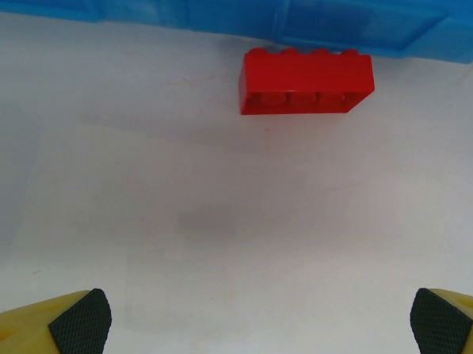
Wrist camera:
[request] Would the shallow blue plastic tray @ (x=456, y=31) mostly fit inside a crop of the image's right half?
[reply] yes
[request] Someone sees this photo directly on a screen. Which half, left or right, should they look at to find the part of the shallow blue plastic tray @ (x=456, y=31)?
[reply] right
